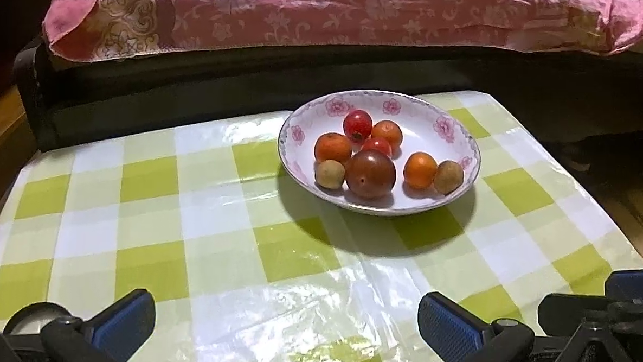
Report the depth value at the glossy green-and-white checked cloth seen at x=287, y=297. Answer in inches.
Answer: The z-distance from the camera to the glossy green-and-white checked cloth seen at x=287, y=297 is 10.7 inches.
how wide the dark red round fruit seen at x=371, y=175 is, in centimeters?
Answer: For the dark red round fruit seen at x=371, y=175, the width is 4.2 centimeters.
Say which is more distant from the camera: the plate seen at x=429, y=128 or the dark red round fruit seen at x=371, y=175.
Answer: Of the plate seen at x=429, y=128 and the dark red round fruit seen at x=371, y=175, the more remote from the camera is the plate.
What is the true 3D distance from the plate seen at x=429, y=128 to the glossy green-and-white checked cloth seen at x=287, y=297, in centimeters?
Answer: The distance of the plate seen at x=429, y=128 from the glossy green-and-white checked cloth seen at x=287, y=297 is about 23.4 centimeters.
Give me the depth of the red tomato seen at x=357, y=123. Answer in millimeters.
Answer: In this image, the depth of the red tomato seen at x=357, y=123 is roughly 380 millimeters.
